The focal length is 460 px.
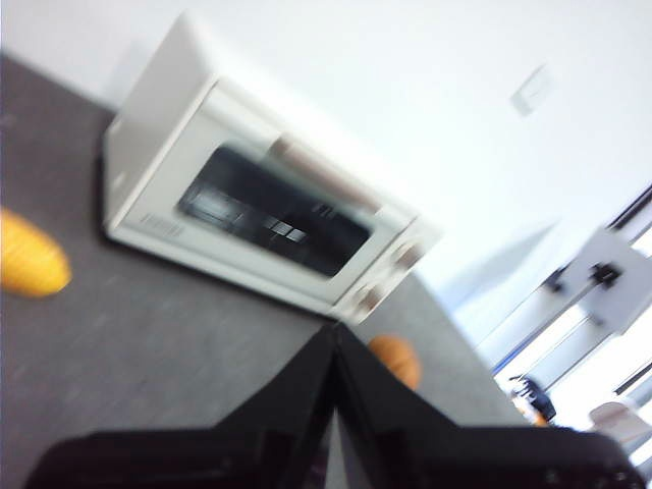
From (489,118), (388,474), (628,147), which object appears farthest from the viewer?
(628,147)

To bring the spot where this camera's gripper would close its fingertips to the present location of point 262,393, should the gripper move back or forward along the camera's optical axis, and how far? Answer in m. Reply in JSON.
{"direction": "back", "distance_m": 0.033}

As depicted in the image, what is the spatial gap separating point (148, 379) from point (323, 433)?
304 millimetres

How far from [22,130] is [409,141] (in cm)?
71.7

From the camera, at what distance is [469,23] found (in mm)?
888

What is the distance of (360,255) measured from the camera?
571mm

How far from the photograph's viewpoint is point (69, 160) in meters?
0.535

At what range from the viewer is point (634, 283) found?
4.034 feet

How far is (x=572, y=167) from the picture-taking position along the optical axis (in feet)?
4.275

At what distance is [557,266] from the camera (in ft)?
5.306

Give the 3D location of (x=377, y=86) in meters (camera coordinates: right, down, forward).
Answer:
(0.084, -0.306, 0.890)

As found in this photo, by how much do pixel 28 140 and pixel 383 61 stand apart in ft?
1.966

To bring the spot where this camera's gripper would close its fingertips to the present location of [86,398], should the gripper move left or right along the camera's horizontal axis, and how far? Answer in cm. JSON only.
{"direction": "left", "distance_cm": 16.9}

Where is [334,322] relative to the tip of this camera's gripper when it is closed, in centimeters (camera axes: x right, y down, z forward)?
(0.0, 7.9, 52.7)

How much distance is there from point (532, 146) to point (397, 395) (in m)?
1.231

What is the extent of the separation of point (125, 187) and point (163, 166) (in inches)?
1.99

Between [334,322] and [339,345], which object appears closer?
[339,345]

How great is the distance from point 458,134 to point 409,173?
0.142 meters

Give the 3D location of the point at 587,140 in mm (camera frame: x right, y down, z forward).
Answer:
(684, -284, 1255)

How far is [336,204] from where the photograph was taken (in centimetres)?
50.7

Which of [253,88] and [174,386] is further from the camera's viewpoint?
[253,88]

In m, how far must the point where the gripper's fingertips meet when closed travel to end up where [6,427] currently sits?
0.251

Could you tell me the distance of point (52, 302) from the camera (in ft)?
1.183

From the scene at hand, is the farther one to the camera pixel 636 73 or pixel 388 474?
pixel 636 73

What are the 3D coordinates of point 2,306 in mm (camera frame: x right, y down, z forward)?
(-234, 43, 327)

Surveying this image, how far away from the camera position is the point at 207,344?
44.3 cm

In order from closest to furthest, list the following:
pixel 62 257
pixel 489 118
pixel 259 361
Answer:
pixel 62 257 < pixel 259 361 < pixel 489 118
